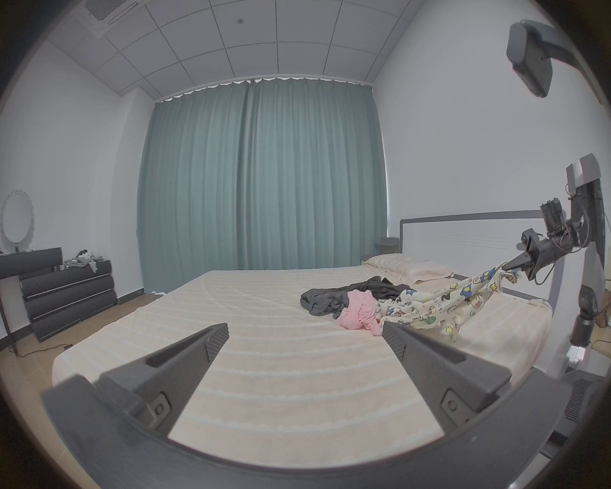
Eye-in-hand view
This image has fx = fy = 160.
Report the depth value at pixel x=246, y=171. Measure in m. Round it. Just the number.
1.71

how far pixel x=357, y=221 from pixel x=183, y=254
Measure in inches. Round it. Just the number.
85

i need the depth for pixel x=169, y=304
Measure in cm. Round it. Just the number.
69

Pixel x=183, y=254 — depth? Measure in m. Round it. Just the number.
1.75

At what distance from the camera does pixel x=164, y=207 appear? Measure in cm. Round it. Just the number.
168

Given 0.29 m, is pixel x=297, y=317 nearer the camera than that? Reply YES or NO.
NO

